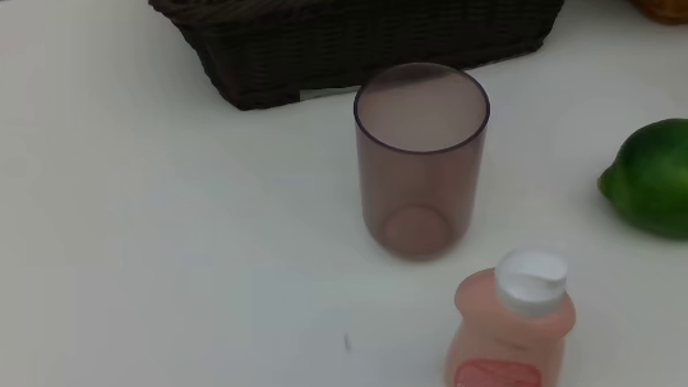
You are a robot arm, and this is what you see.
The mauve cup less wide than 0.1 m? Return a boolean.
=> True
Identify whichever of the dark brown basket and the mauve cup lies farther from the camera.
=> The dark brown basket is the more distant one.
Let me know the depth of the pink bottle.
=> 0.33 m.
How much does the mauve cup measure along its longest side?
=> It's 0.11 m long.
Length of the straight line joining the dark brown basket at (x=365, y=18) and the mauve cup at (x=420, y=157)?
=> Around 0.16 m, point to point.
